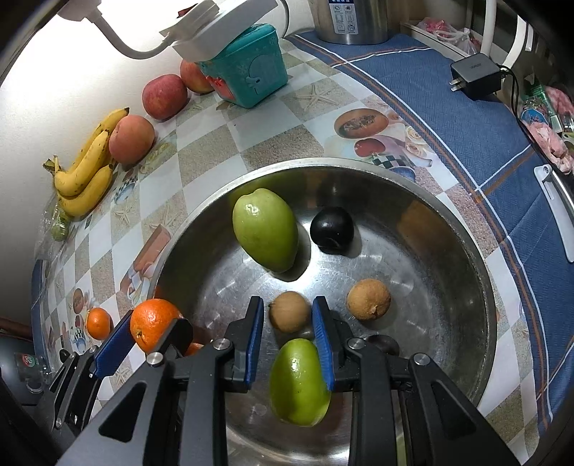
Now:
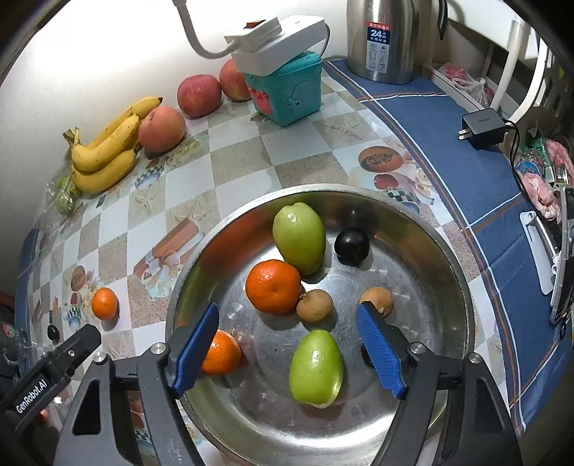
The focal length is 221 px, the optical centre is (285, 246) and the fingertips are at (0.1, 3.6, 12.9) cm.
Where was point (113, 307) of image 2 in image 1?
[106, 326]
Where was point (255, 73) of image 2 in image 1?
[202, 59]
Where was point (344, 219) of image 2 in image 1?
[321, 200]
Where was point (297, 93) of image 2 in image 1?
[255, 70]
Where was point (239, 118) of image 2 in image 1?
[205, 110]
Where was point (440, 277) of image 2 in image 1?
[447, 257]
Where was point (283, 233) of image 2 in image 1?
[241, 229]
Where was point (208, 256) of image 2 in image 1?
[174, 264]
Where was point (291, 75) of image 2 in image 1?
[242, 52]
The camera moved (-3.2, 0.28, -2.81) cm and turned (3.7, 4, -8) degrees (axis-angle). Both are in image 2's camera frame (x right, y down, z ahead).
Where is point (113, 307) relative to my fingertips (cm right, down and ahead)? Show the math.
Same point in image 1: (106, 326)
Lens distortion: too large to triangulate
Estimated depth ≈ 17.8 cm
Right of the camera ≈ -18.6 cm
Down from the camera ≈ 6.6 cm
Offset = (right, down, depth) - fingertips = (-18.6, 6.6, 17.8) - (0.1, 3.6, 12.9) = (-18.7, 3.0, 4.9) cm
Between the fingers? no
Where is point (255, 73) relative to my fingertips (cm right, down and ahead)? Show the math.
Same point in image 1: (202, 59)
Lens distortion: too large to triangulate
Estimated depth ≈ 16.9 cm
Right of the camera ≈ -3.0 cm
Down from the camera ≈ -17.4 cm
Offset = (right, down, depth) - fingertips = (-3.0, -17.4, 16.9) - (0.1, 3.6, 12.9) = (-3.1, -21.0, 4.0) cm
Between the fingers? no
